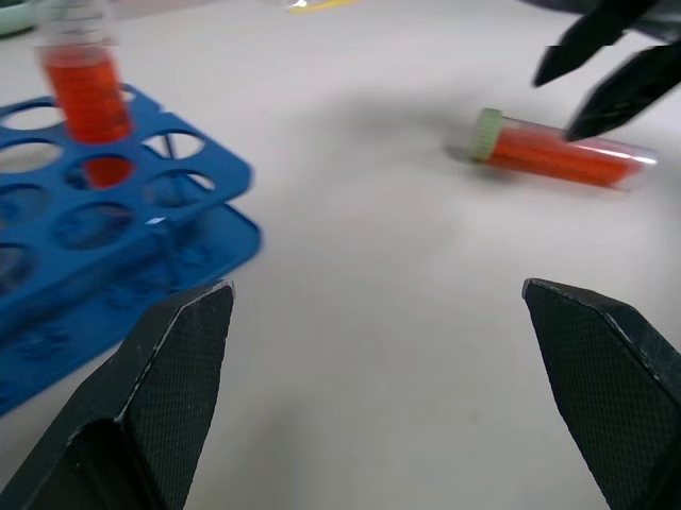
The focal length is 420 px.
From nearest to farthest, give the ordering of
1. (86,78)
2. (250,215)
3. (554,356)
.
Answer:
(554,356)
(86,78)
(250,215)

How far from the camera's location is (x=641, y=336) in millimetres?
67

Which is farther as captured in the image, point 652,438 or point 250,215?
point 250,215

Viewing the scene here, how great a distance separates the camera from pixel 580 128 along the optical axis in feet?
0.772

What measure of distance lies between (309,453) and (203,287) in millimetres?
76

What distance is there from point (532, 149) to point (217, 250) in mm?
206

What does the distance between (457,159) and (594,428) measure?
22.4 cm

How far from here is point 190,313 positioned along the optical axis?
3.00 inches

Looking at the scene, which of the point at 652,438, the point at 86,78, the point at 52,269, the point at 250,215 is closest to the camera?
the point at 652,438

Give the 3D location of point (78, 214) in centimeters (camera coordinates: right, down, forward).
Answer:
(-10.4, -1.7, 16.6)

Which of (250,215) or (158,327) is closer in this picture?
(158,327)

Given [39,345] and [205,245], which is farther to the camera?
[205,245]

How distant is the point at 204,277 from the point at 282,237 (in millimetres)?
44

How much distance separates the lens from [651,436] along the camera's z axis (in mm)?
61

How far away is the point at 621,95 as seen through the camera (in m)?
0.212

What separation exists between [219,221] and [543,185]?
0.197 m

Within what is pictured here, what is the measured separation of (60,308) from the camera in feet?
0.557

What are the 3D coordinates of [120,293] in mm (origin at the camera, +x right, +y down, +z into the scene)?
(-94, 16, 179)

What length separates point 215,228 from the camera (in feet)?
0.702

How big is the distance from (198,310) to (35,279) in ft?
0.303

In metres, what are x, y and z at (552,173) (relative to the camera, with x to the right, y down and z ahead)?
(0.138, -0.055, 0.272)

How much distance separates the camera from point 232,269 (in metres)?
0.198

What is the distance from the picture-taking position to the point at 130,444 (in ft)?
0.184
